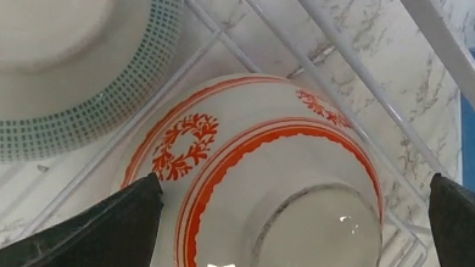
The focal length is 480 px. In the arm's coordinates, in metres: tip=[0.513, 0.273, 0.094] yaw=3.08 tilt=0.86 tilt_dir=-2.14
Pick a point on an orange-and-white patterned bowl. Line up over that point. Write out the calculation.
Orange-and-white patterned bowl: at (268, 252)
Spot straight below the gripper: (293, 189)
Gap right in the picture ~ -0.017 m
Gap up in the picture ~ -0.010 m
Picture right, in the arm's axes = (cos(yaw), sin(yaw)) = (cos(3.08), sin(3.08)) = (-0.998, 0.062)
Picture up, in the arm's axes = (-sin(yaw), cos(yaw)) = (-0.062, -0.998)
Move = gap right * picture right + gap up * picture up = -0.017 * (-0.998, 0.062) + (-0.010) * (-0.062, -0.998) = (0.018, 0.009) m
Target = tip + move = (0.513, 0.273) + (0.018, 0.009) = (0.531, 0.282) m
Length of the move = sqrt(0.018**2 + 0.009**2) = 0.02012 m
Already lined up (within 0.02 m)? 0.02012 >= 0.02, so no
